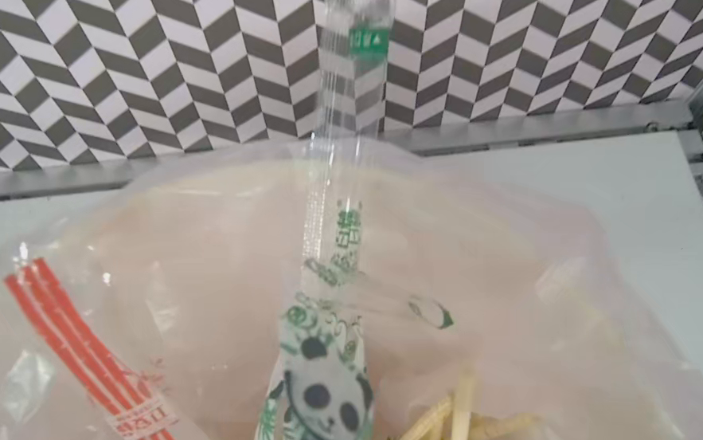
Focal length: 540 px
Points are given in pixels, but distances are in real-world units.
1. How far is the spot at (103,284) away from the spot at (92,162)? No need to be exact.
Estimated: 33 centimetres.
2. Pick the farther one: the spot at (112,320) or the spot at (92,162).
The spot at (92,162) is more distant.
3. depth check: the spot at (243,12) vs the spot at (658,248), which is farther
It would be the spot at (658,248).
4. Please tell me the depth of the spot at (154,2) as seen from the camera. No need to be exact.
Maybe 30 centimetres.
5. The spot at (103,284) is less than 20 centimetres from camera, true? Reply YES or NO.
YES
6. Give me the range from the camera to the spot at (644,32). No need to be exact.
Looks like 39 centimetres.
